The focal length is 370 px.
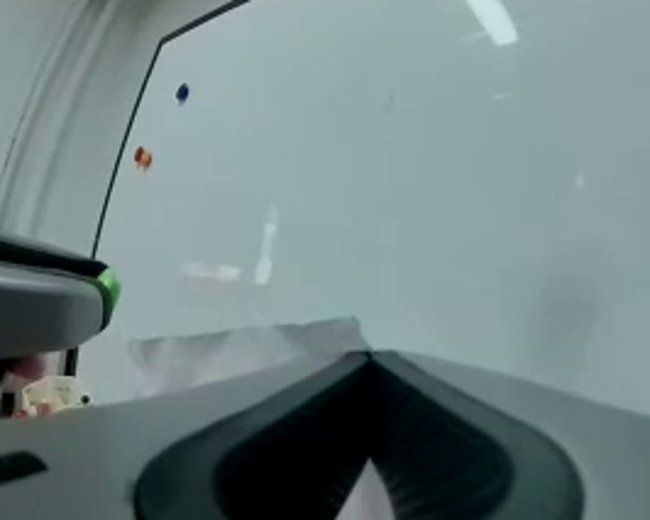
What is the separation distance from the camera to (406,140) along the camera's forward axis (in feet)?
0.969

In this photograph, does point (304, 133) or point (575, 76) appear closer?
point (575, 76)

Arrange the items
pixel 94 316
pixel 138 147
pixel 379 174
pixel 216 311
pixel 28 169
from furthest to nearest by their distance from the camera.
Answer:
pixel 28 169 → pixel 138 147 → pixel 216 311 → pixel 379 174 → pixel 94 316

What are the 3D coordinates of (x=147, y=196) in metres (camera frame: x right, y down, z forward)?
(-0.291, -0.095, 0.575)

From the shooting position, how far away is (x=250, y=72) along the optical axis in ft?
1.480

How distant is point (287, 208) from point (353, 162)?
0.087m

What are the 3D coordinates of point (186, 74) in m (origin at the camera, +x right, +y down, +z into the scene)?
(-0.247, -0.310, 0.569)

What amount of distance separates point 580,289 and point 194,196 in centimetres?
45.0

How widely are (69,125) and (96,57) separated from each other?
463 millimetres

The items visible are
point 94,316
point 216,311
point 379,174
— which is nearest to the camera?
point 94,316

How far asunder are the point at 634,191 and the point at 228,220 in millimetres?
395

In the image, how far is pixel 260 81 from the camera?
1.424 ft

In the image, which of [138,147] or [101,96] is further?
[101,96]

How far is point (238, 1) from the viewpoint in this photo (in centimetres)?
51.2

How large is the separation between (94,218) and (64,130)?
2.049ft

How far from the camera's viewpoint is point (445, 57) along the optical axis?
0.277 meters

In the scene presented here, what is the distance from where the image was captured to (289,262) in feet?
1.189

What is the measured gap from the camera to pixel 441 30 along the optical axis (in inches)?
11.09

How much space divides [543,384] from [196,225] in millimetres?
416

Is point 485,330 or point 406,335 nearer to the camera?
point 485,330

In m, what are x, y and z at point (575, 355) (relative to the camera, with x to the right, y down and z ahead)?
(0.156, 0.067, 0.207)

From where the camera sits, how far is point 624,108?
189mm

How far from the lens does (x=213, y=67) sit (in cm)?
51.5
